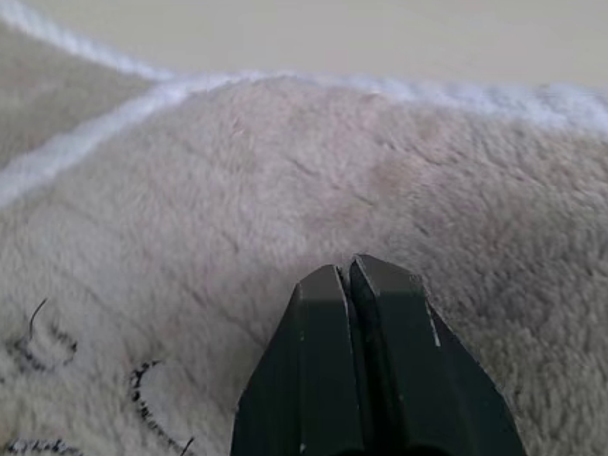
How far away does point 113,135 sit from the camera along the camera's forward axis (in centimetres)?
13.2

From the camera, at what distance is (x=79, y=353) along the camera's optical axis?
0.093 m

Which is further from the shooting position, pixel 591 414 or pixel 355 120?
pixel 355 120

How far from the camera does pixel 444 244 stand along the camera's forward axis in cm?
10.1

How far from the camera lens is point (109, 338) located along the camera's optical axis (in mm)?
95

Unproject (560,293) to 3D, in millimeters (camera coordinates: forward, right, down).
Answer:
(90, 41, 11)

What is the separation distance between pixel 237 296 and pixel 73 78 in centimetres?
10.0

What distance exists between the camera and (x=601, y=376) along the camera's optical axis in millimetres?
80

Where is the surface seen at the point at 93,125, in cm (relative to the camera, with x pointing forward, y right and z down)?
(13.7, -5.2, -2.5)

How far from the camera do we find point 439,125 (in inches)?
4.67

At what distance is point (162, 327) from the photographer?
97 millimetres

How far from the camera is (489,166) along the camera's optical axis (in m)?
0.110

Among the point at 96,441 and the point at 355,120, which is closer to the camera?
the point at 96,441

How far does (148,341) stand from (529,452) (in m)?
0.062

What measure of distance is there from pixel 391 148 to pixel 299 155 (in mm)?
20

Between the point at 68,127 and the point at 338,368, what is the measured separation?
106mm

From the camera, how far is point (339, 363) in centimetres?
6.5

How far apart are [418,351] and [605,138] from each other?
6.8 cm

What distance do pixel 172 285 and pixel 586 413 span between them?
71 mm

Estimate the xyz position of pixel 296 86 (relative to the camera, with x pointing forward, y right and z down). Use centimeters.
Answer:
(13.6, -0.2, -3.4)
